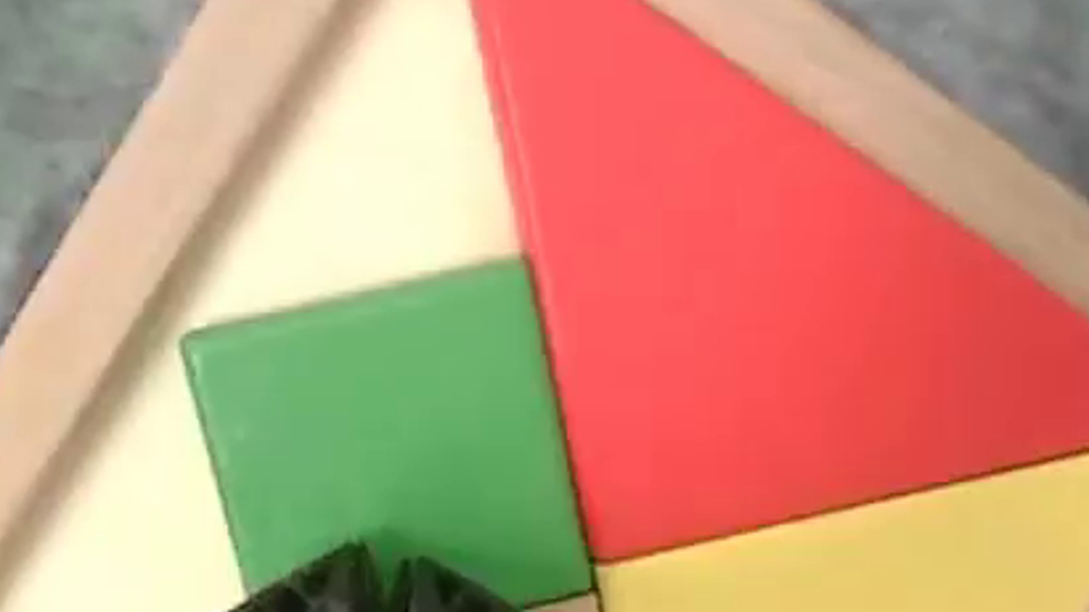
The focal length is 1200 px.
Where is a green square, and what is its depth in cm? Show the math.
Position in the image: (390, 427)
Edge pixels: (219, 494), (558, 423)
Apparent size = sqrt((558 - 219)^2 + (494 - 423)^2) = 346 px
True size: about 3.5 cm
Distance = focal length * true size / apparent size = 1200 * 3.5 / 346 = 12.1 cm
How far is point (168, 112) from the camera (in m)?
0.117
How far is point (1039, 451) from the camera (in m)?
0.128
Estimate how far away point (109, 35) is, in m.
0.123
